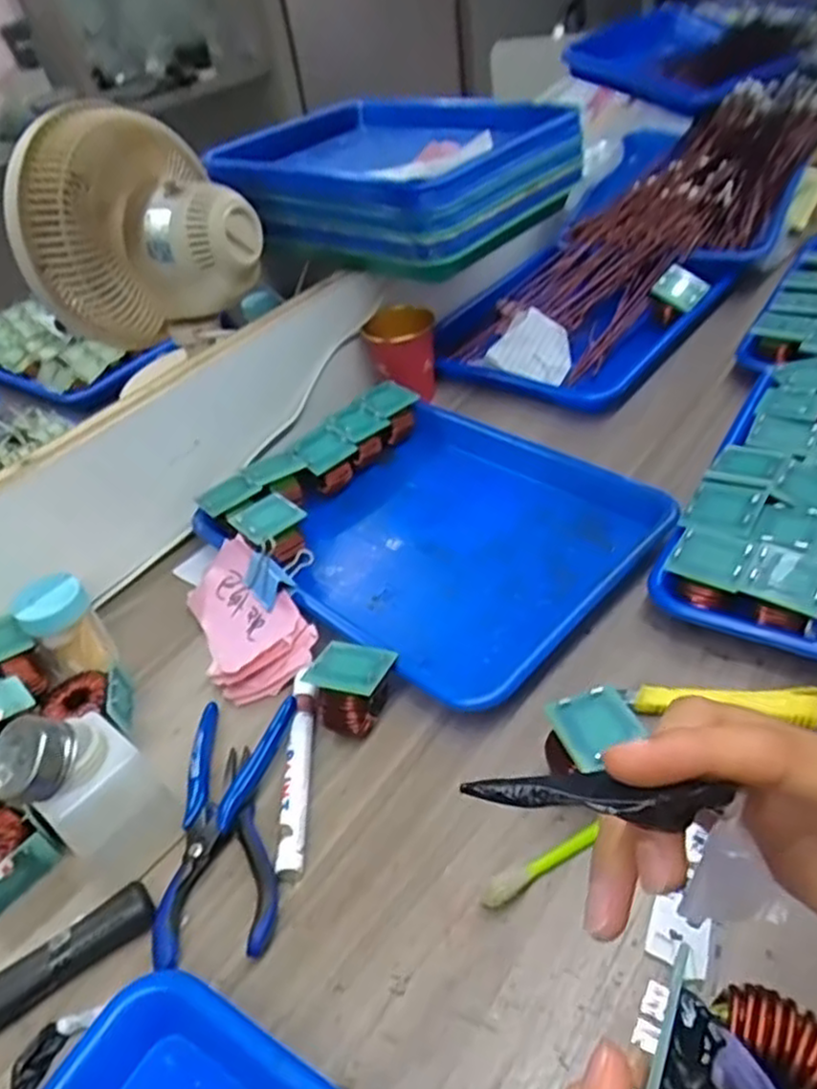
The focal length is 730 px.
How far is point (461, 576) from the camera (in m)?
0.547
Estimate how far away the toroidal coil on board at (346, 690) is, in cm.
45.6
